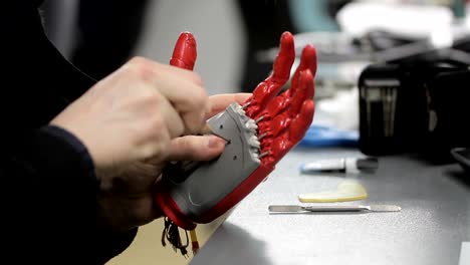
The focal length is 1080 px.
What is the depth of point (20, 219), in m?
0.86
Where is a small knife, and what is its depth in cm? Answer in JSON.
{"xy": [332, 208], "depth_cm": 112.5}
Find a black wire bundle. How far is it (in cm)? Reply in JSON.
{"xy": [174, 237], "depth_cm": 105.4}
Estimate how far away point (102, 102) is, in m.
0.87
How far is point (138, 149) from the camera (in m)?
0.87
